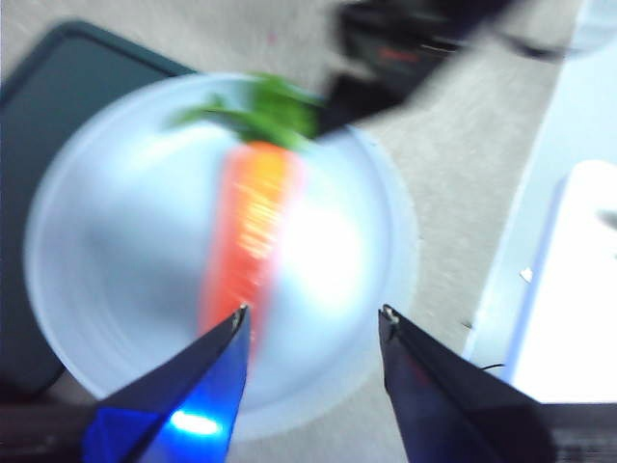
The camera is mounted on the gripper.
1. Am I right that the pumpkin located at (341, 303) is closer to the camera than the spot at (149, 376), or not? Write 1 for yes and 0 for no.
Pumpkin not visible
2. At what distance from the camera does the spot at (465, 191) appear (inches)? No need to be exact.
14
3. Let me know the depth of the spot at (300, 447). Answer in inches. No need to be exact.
11
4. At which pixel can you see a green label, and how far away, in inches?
Not found
